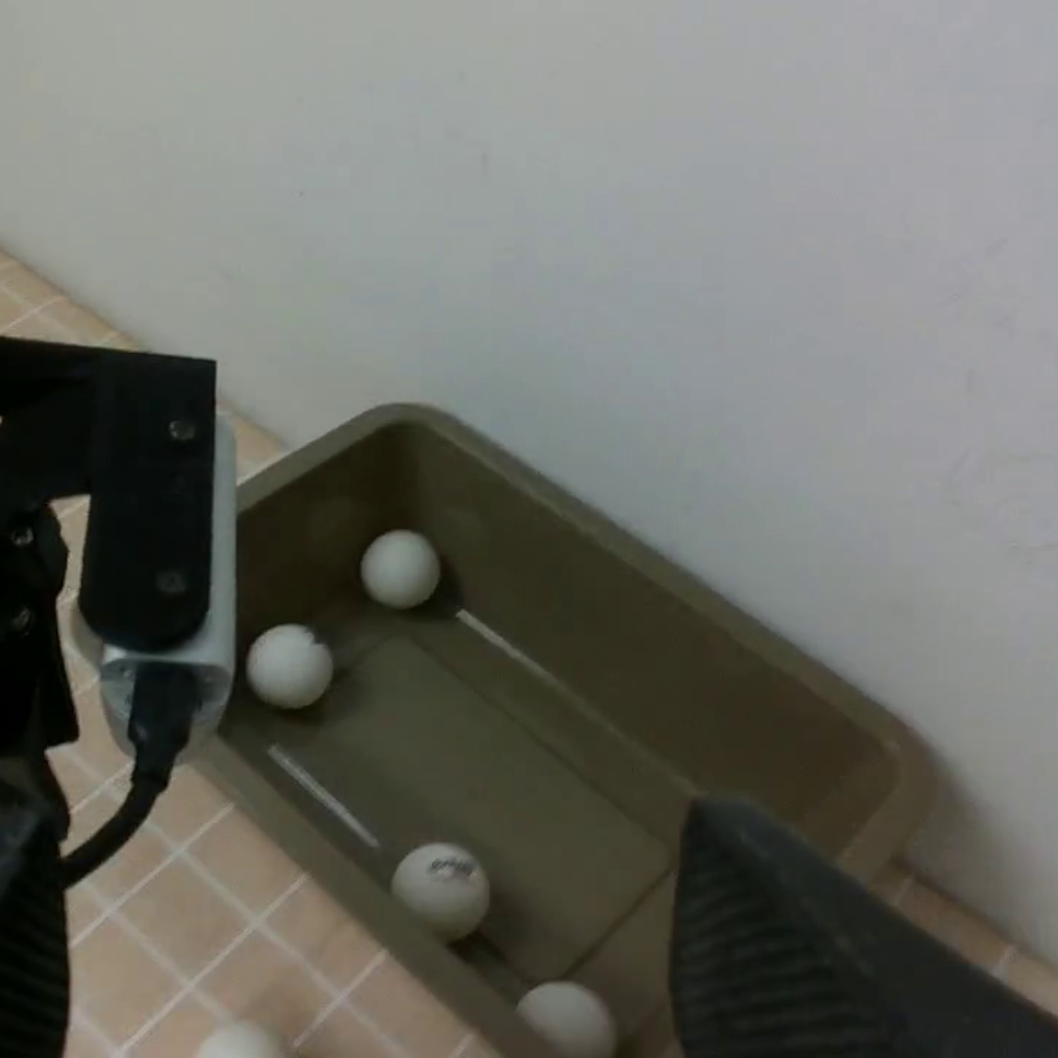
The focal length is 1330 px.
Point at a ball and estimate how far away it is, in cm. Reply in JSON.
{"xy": [443, 886], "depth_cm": 54.5}
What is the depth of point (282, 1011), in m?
0.543
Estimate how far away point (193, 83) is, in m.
0.658
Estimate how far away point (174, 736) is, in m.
0.267
